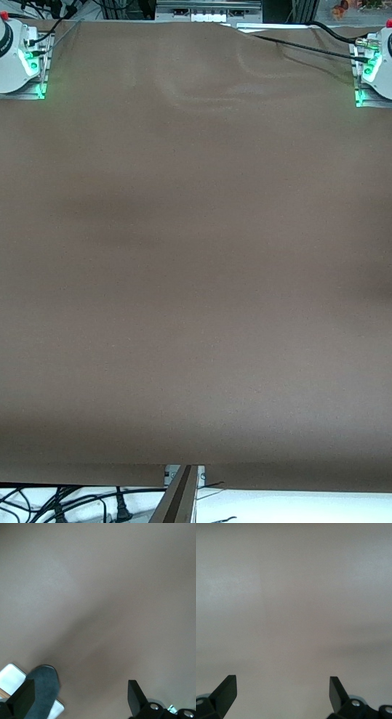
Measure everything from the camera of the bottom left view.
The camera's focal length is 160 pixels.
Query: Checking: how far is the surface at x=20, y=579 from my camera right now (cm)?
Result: 44.4 cm from the camera.
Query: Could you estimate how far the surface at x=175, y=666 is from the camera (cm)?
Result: About 63.2 cm.
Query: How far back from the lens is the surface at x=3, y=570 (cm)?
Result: 43.0 cm or so.
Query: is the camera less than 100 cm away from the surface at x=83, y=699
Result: Yes.
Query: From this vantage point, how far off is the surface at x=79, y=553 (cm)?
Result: It's roughly 47.5 cm from the lens.
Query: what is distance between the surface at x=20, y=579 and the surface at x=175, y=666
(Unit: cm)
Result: About 63.5 cm apart.
